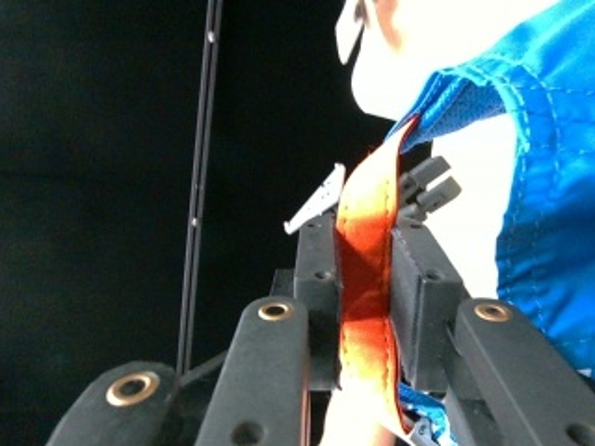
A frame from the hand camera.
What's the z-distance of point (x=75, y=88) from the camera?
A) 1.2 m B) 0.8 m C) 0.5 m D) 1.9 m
A)
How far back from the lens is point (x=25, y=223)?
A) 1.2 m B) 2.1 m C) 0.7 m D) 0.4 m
A)
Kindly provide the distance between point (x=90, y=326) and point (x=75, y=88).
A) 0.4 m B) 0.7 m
B)
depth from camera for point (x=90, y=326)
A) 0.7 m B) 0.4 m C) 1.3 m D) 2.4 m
C)
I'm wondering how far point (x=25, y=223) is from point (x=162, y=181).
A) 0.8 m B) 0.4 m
B)
